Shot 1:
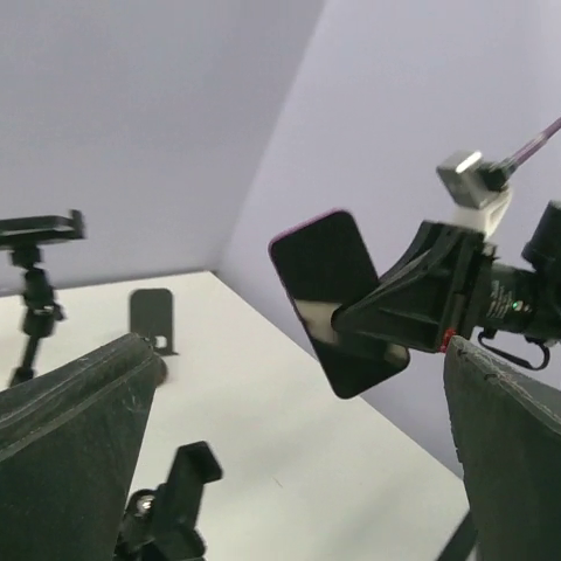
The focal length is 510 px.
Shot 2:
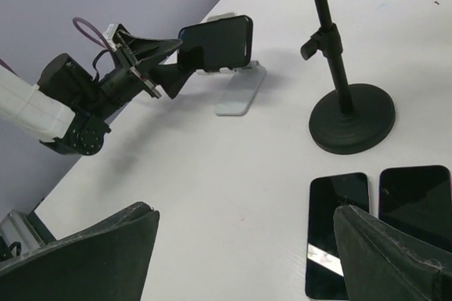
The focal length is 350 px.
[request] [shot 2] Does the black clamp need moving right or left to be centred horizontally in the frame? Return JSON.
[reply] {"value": "left"}
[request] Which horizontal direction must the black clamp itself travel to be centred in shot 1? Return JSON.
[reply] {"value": "right"}
